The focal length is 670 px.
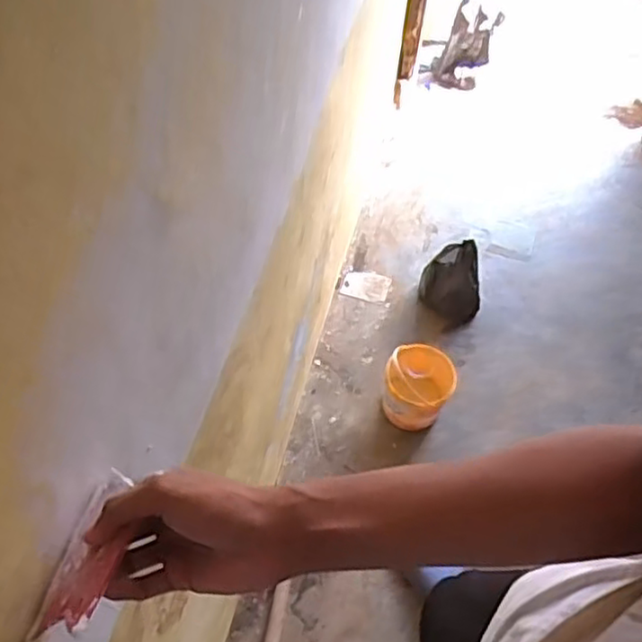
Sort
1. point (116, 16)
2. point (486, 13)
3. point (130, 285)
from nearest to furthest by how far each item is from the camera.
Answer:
point (116, 16), point (130, 285), point (486, 13)

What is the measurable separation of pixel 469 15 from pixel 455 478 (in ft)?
6.718

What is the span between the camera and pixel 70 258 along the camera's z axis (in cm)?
37.7

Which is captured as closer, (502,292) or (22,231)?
(22,231)

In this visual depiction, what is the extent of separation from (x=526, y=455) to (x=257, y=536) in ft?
0.566

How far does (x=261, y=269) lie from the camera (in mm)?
839

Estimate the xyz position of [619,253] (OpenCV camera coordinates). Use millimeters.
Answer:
(831, -186, 1907)

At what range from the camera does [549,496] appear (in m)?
0.411

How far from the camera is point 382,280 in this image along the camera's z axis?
180.6 centimetres

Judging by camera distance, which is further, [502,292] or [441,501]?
[502,292]

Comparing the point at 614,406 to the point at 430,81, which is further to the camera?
the point at 430,81

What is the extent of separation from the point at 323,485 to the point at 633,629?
185 millimetres

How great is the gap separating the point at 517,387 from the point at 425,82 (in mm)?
1082

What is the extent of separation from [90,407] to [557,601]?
359 millimetres

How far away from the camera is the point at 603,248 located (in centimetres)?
190.3

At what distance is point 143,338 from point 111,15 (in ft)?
0.777

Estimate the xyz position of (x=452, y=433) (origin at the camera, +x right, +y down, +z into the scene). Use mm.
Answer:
(318, 274, 1618)

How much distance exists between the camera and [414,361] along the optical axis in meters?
1.536

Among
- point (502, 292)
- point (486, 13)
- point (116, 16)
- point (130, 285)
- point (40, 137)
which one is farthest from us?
point (486, 13)

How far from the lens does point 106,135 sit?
0.387 metres

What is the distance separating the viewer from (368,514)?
396 mm

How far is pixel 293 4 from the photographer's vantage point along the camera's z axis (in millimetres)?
722

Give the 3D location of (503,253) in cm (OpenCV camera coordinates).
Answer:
(50.0, -18.3, 186.3)
